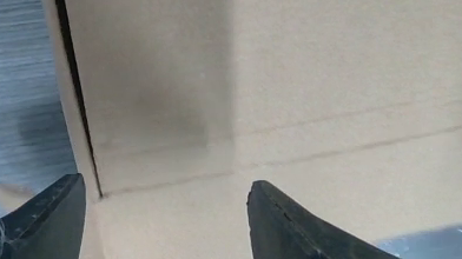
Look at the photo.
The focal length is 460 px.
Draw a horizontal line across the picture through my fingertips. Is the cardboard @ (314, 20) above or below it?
Above
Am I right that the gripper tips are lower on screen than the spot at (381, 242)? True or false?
False
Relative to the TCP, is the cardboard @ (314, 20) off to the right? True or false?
True
